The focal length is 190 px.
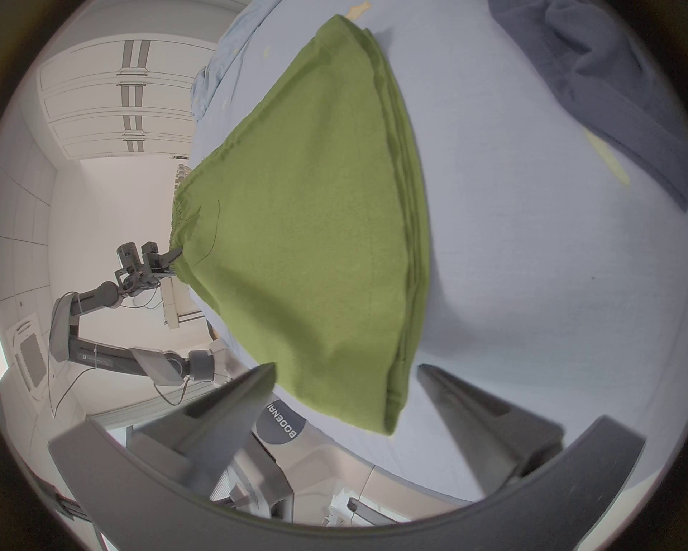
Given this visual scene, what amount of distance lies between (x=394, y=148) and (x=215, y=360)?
1.793ft

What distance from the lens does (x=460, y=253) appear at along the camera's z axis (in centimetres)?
7.5

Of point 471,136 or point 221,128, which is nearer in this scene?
point 471,136

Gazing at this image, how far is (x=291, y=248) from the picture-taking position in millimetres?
154

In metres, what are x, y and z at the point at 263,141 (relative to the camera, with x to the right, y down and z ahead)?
(-0.087, -0.145, 0.164)

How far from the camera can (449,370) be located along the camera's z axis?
0.268 feet

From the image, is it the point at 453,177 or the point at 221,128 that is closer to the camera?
the point at 453,177

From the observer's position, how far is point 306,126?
0.124 meters

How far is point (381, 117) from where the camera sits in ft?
0.286

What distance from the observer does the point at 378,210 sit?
3.83 inches

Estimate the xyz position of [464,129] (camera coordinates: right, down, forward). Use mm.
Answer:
(57, -68, 63)

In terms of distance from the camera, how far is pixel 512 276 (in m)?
0.061

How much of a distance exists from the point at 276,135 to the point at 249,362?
341 millimetres

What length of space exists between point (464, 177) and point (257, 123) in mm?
228

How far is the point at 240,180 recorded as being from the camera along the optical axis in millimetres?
201

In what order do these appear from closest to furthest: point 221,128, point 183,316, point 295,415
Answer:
point 295,415 < point 221,128 < point 183,316

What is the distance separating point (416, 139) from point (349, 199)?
0.051 m

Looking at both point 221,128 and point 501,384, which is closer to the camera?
point 501,384

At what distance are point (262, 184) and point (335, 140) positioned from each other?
0.102 m

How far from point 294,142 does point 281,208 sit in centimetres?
6.0

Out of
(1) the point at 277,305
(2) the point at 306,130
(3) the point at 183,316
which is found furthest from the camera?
(3) the point at 183,316

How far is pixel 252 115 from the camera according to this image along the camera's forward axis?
16.7 cm

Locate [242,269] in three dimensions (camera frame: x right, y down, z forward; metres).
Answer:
(-0.128, -0.008, 0.217)
